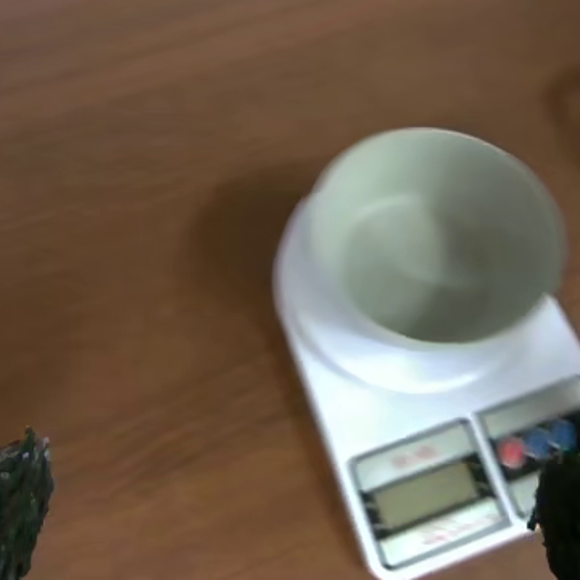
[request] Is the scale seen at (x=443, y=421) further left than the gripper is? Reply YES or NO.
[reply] NO
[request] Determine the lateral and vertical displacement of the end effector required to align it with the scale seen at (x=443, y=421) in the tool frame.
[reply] 7.4 cm to the right, 11.1 cm down
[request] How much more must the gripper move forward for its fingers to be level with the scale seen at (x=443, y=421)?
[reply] ~14.8 cm
